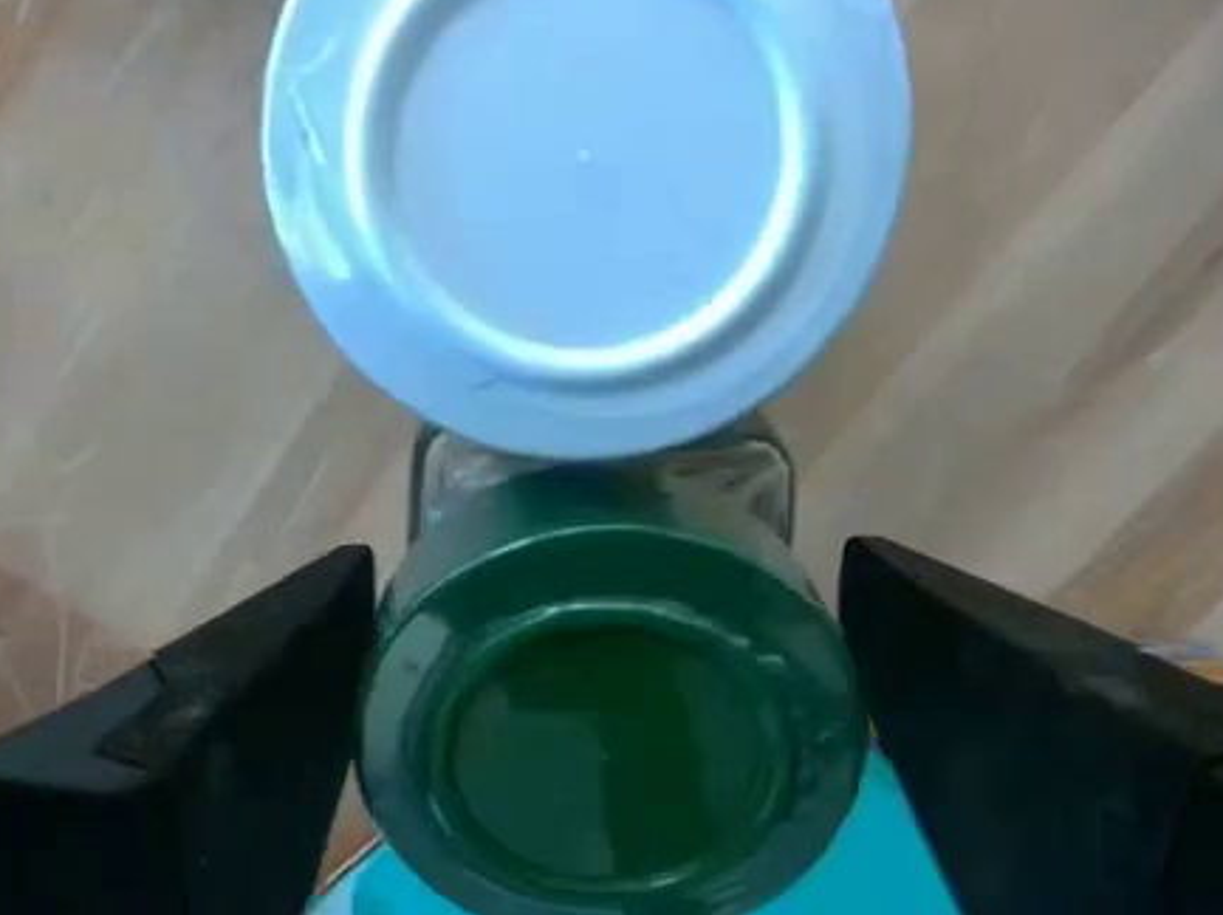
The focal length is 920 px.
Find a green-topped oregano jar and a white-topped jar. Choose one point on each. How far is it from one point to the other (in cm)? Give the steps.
Green-topped oregano jar: pixel (611, 721), depth ≈ 7.9 cm
White-topped jar: pixel (588, 170), depth ≈ 6.0 cm
Difference in the image plane ≈ 4.2 cm
Depth difference = 7.9 − 6.0 = 1.9 cm
Total distance = √(difference in the image plane² + depth difference²) = √(4.2² + 1.9²) = 4.6 cm
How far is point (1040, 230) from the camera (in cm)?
16.7
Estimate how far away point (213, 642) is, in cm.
7.6
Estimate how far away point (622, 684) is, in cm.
7.8
